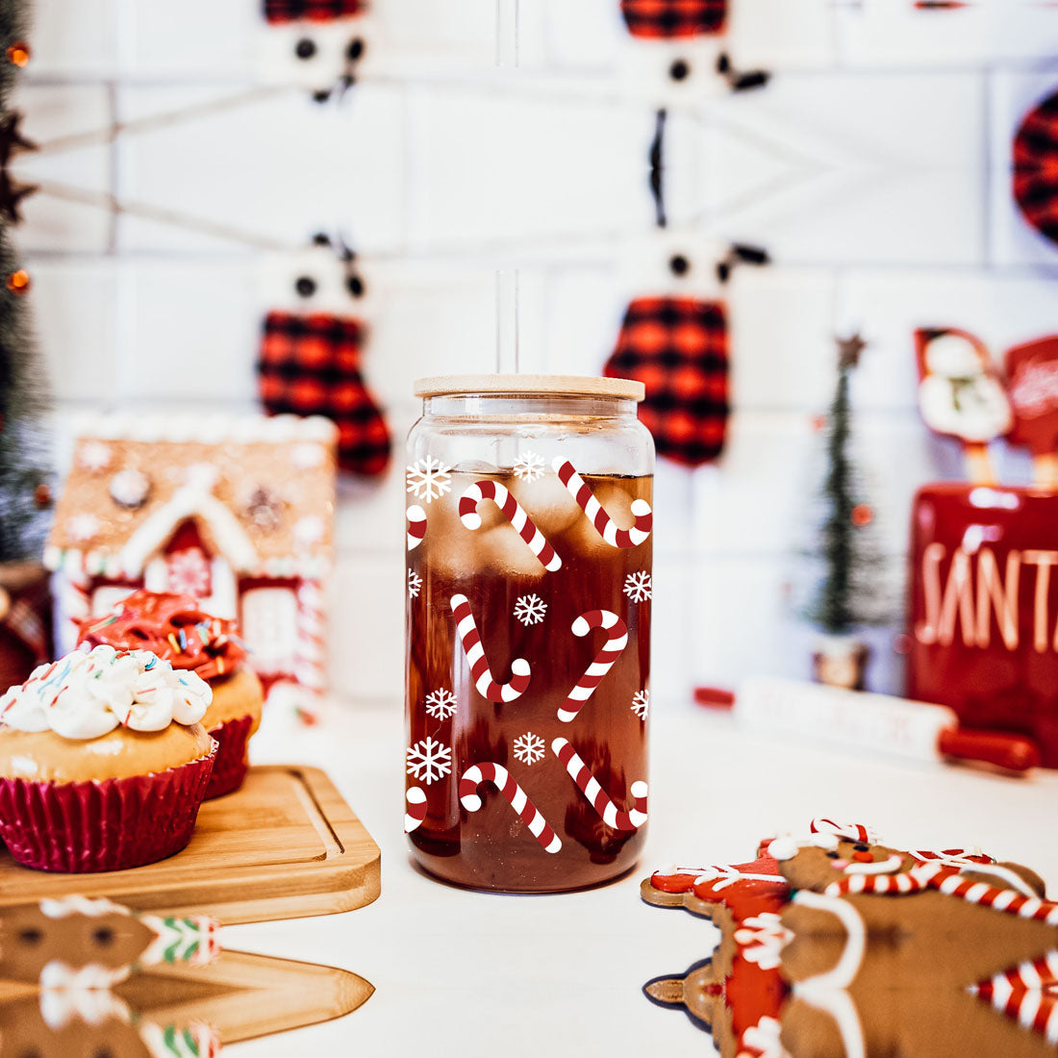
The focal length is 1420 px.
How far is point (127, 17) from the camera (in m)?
0.631
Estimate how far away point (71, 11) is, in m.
0.631
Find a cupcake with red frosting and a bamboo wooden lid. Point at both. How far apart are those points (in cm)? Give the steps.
Cupcake with red frosting: at (193, 656), depth ≈ 49.0 cm
Bamboo wooden lid: at (529, 385), depth ≈ 43.1 cm
Gap in the image plane ≈ 14.5 cm
Depth gap = 49.0 − 43.1 = 5.9 cm
Total distance = √(gap in the image plane² + depth gap²) = √(14.5² + 5.9²) = 15.7 cm
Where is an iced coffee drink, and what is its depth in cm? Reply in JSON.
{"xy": [528, 639], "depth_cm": 43.5}
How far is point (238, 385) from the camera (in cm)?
64.3
